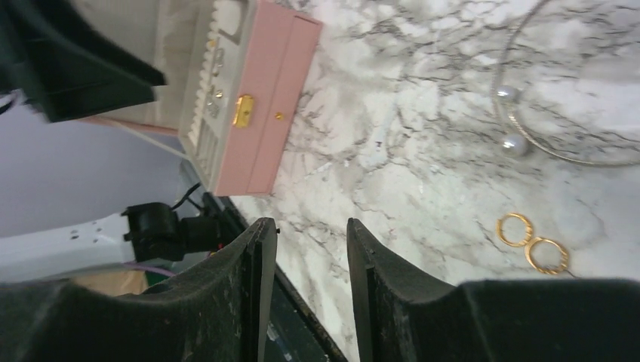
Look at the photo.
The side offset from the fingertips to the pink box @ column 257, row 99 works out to 2.6 inches left.
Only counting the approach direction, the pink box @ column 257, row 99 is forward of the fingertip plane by 8.9 inches.
